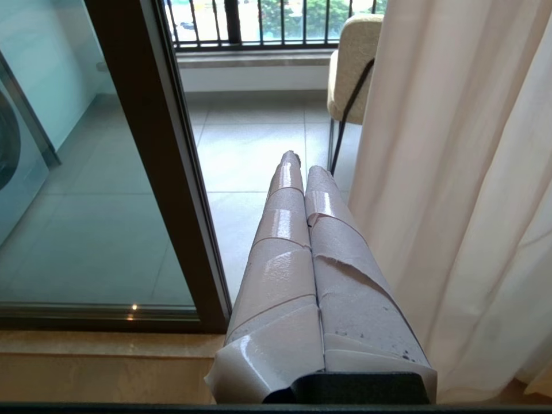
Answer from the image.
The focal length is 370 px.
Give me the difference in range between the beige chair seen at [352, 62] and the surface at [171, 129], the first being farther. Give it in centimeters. 57.1 cm
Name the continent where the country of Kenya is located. Kenya is located in Africa.
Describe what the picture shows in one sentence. A gripper with two fingers wrapped in pale, peeling tape points toward a tiled balcony with a railing and a beige chair, between a dark-framed glass door and a light curtain.
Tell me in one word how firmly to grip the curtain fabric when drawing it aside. Gently
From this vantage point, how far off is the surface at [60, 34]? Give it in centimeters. 52.3 cm
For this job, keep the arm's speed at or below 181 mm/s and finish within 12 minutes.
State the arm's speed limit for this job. The arm's speed limit is 181 mm/s.
